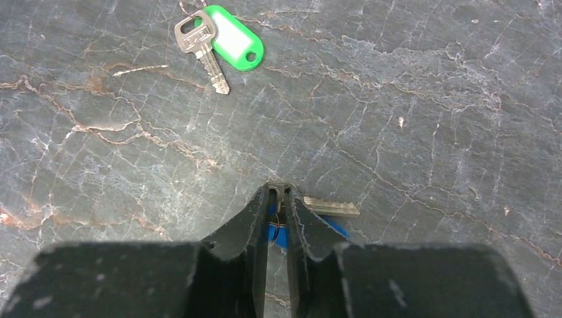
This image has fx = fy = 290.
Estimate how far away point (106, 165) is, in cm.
16.5
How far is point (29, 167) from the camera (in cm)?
16.7
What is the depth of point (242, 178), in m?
0.16
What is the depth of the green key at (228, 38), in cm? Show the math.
Real size ≈ 2.2 cm
Edge pixels: (217, 52), (241, 24)
Apparent size = √((241 − 217)² + (52 − 24)²) = 37 px
Distance from the camera = focal length × real size / apparent size = 290 × 2.2 / 37 = 17.2 cm
